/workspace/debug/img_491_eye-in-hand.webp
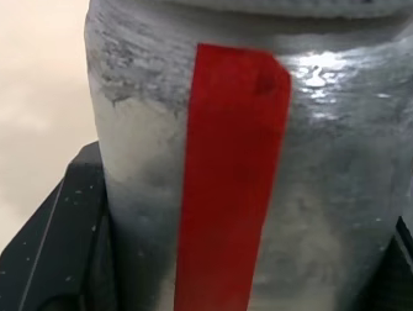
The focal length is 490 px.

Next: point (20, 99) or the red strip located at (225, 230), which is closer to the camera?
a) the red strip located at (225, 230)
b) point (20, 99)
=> a)
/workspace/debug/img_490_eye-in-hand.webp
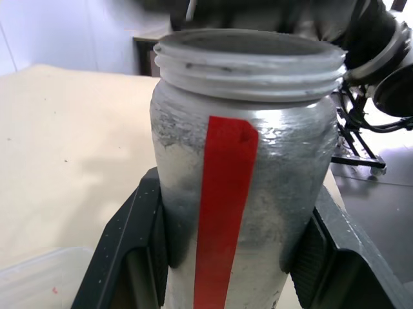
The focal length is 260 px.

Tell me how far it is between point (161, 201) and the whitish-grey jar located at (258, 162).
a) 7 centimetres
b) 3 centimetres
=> b)
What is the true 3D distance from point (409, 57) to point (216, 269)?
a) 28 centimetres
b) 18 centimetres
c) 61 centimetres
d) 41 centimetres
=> a)
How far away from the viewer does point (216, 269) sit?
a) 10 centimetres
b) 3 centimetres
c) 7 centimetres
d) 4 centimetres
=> c)
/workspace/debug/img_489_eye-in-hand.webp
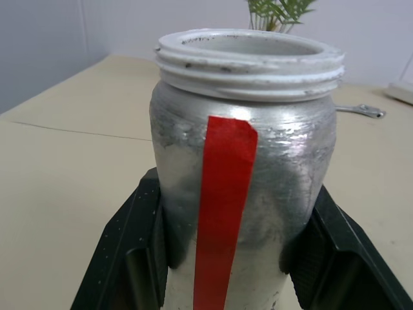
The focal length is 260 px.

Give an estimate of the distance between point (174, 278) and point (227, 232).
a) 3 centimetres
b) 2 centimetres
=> a)
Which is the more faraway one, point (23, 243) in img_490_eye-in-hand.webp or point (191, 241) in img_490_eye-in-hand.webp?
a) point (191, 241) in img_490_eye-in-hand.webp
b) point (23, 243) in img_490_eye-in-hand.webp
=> b)
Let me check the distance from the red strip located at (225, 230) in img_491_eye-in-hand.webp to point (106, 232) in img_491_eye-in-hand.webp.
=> 2 centimetres
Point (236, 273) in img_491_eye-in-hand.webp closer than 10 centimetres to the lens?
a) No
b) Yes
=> b)
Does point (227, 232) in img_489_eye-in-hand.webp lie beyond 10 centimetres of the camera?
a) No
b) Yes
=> a)
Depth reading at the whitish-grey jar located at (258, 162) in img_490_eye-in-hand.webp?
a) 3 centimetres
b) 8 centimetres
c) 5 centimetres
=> c)
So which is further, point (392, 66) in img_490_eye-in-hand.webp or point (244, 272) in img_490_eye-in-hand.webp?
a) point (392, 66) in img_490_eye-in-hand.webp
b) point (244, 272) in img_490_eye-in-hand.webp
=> a)
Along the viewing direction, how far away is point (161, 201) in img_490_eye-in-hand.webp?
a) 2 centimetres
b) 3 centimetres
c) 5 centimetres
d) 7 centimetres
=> d)
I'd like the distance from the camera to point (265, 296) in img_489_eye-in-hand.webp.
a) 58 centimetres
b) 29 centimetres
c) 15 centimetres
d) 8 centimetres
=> d)
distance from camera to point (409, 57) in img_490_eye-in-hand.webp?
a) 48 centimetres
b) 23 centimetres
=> b)
